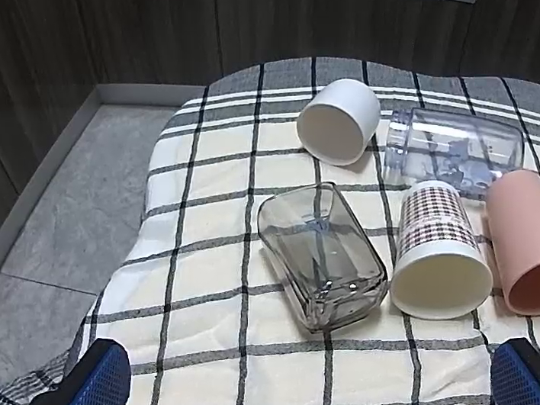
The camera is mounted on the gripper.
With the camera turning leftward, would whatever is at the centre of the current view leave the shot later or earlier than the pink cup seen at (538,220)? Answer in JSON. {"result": "later"}
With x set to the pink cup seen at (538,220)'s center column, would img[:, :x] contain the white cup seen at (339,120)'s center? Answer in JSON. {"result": "yes"}
